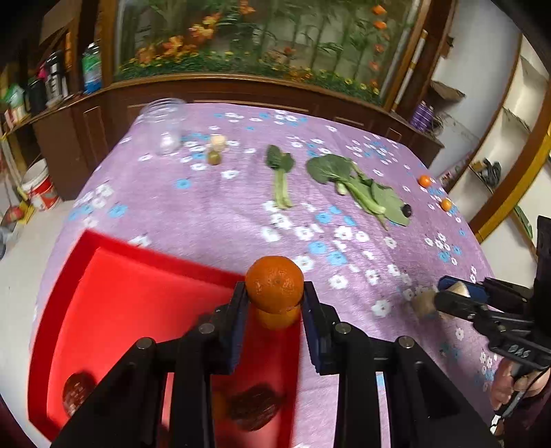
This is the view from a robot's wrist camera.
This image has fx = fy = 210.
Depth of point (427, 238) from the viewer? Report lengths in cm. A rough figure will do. 33 cm.
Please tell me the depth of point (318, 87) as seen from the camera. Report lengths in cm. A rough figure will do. 103 cm.
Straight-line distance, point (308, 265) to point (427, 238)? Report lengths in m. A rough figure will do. 0.27 m.
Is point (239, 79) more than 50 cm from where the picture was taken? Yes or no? Yes.
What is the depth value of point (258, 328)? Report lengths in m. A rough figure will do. 0.18 m.
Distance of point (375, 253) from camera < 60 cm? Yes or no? Yes.
